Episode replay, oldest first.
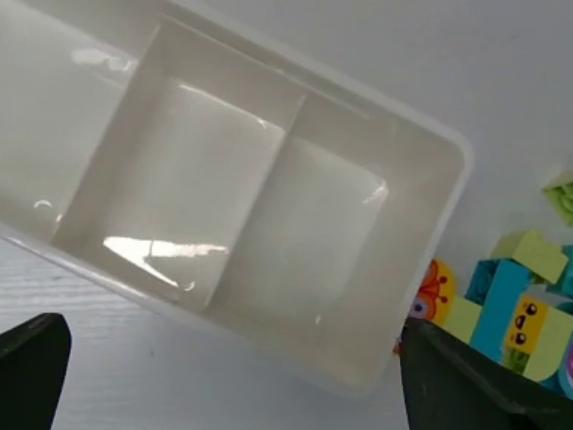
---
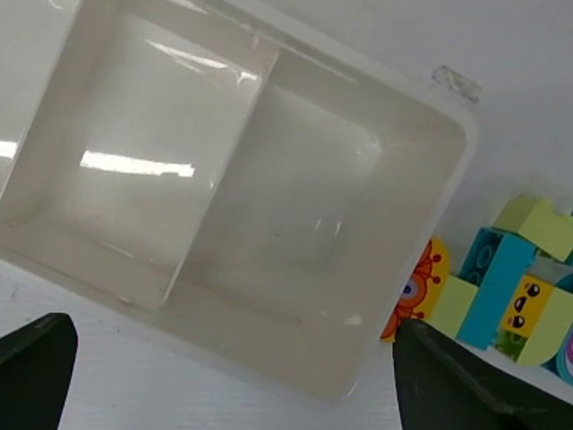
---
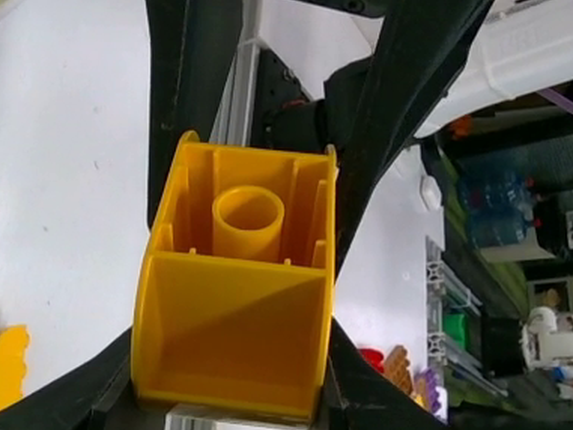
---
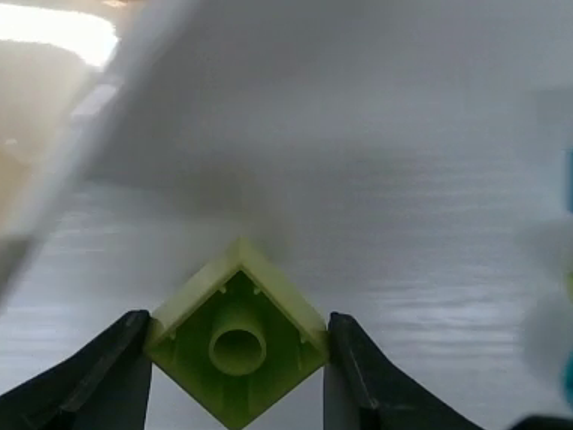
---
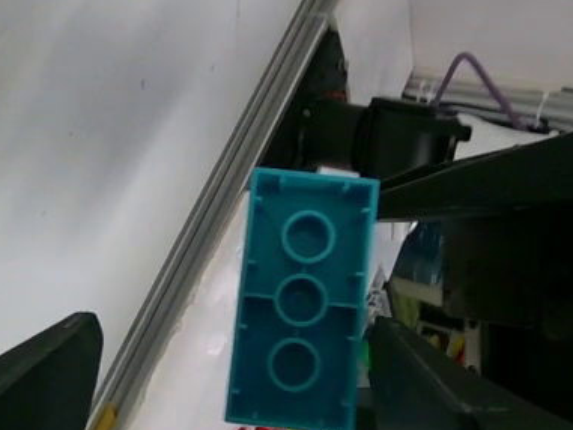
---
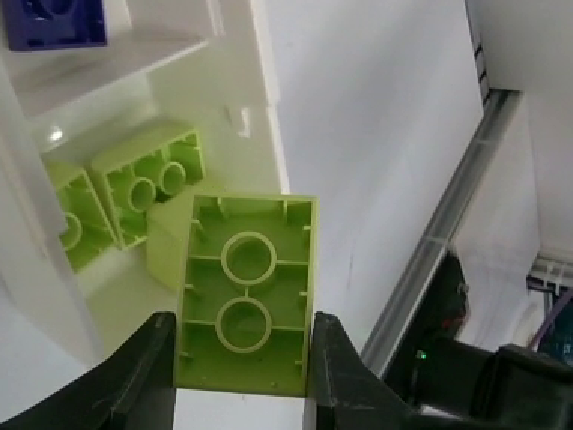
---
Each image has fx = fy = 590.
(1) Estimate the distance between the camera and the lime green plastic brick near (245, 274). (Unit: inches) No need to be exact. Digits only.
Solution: 6
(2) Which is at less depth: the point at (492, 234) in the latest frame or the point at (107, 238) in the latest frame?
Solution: point at (107, 238) in the latest frame
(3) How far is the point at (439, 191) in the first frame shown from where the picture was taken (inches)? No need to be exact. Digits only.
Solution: 12
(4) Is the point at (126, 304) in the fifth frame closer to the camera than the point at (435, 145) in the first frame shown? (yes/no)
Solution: no
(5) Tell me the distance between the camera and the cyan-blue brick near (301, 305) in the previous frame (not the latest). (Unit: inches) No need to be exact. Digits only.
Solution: 6
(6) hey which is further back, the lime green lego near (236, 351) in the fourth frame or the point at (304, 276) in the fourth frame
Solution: point at (304, 276) in the fourth frame
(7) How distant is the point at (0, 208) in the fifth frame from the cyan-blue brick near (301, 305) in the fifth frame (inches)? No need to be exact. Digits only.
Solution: 8
